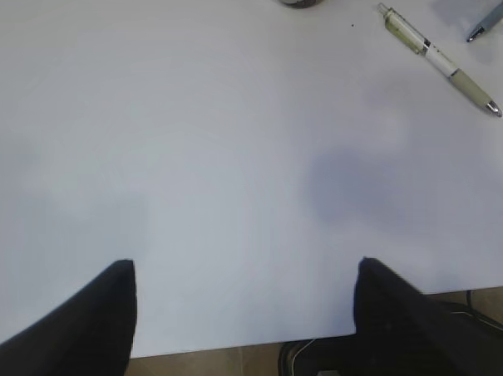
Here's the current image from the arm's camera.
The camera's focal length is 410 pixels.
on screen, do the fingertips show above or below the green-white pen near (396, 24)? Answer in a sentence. The fingertips appear below the green-white pen near (396, 24) in the camera image.
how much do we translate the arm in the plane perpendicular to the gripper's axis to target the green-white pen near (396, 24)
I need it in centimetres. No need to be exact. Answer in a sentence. In the wrist camera view, aligning the jaws with the green-white pen near (396, 24) takes a move of 14 centimeters to the right and 7 centimeters up.
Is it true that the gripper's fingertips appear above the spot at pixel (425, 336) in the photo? Yes.
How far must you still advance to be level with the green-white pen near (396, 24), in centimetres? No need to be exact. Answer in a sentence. The remaining forward travel before the fingers are even with the green-white pen near (396, 24) is 31 centimeters.
